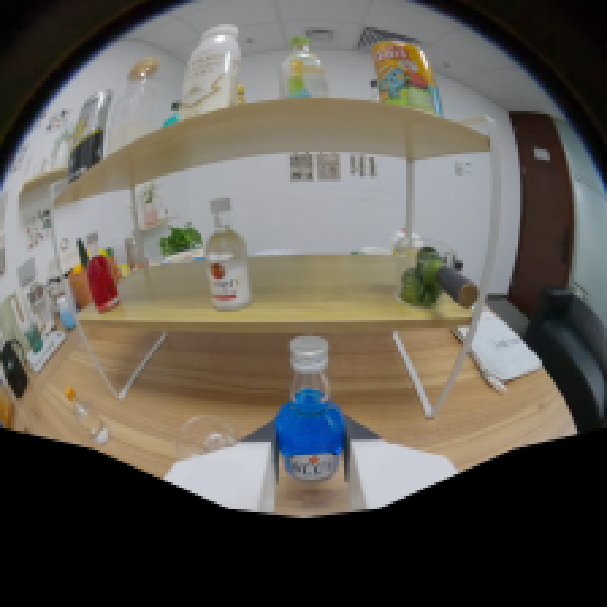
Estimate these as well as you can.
<question>Is it the case that pixel (x=491, y=380) lies farther from the camera than pixel (x=147, y=144)? (yes/no)</question>
<answer>Yes</answer>
<question>Let me know the depth of pixel (x=424, y=383). Give it in millimeters. Just the number.</question>
<answer>317</answer>
<question>what is distance of pixel (x=218, y=112) to the camera
Give it in millimeters. Just the number.</question>
<answer>112</answer>
